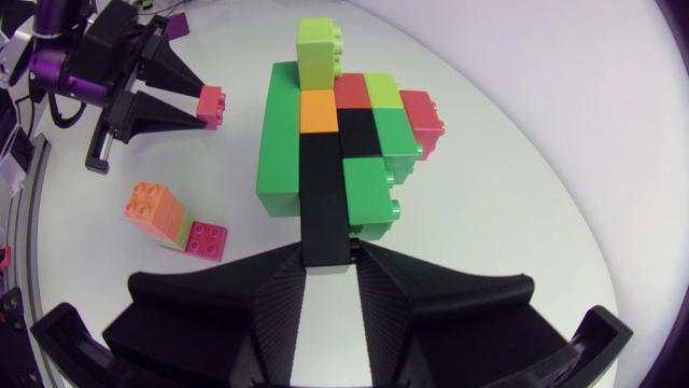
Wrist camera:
Point (254, 138) — depth? Answer in metres. Digits only.
=> 0.275
Determine whether point (435, 130) is located at a distance greater than 0.1 meters from the camera. Reply YES or NO.
=> YES
whats closer to the camera point (340, 44) or point (193, 180)
=> point (340, 44)
Estimate depth: the assembly at (365, 140). Answer in metres. Digits only.
=> 0.125
